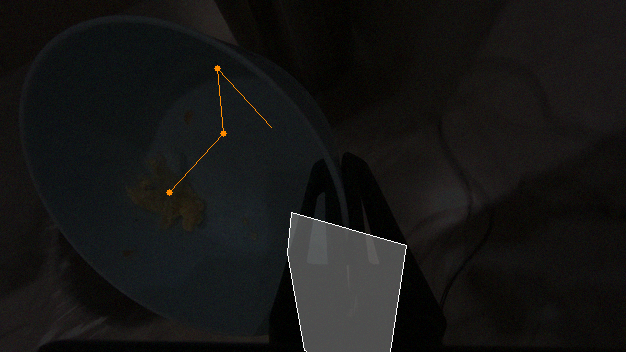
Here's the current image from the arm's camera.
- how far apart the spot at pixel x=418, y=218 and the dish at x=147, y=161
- 52.0 cm
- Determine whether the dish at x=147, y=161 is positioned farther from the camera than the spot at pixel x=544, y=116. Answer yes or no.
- No
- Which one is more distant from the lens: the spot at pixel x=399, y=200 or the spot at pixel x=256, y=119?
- The spot at pixel x=399, y=200
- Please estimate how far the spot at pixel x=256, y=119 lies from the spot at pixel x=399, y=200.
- 50.3 cm
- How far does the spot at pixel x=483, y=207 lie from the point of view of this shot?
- 57.0 cm
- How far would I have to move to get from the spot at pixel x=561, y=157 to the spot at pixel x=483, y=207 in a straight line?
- 17.4 cm
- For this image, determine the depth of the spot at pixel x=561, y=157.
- 57.3 cm
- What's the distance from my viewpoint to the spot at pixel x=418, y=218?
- 58.1 cm
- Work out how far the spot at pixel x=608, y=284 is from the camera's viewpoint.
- 51.5 cm
